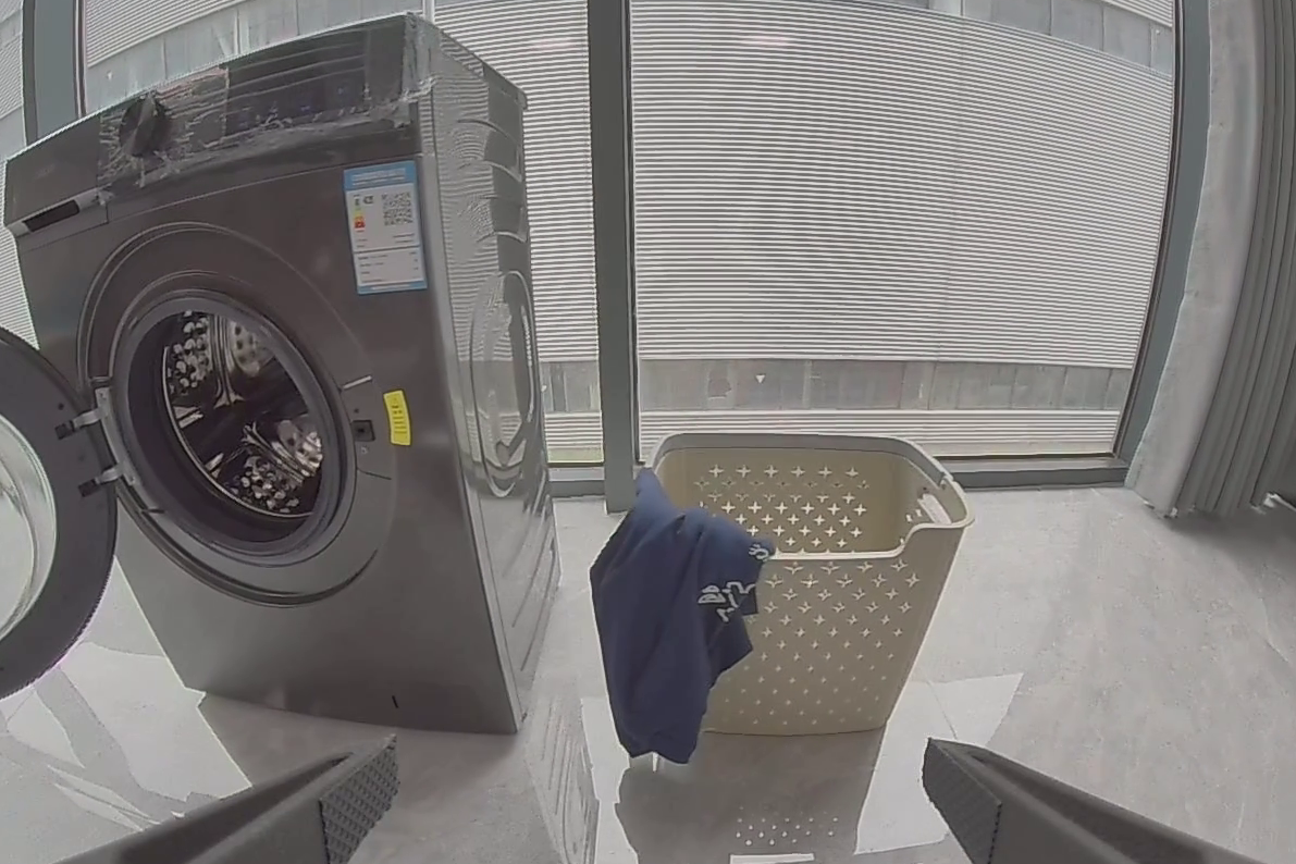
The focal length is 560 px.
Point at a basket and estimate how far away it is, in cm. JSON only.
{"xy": [843, 582], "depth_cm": 59.7}
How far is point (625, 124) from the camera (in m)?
0.94
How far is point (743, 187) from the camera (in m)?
1.12
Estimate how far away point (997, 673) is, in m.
0.79
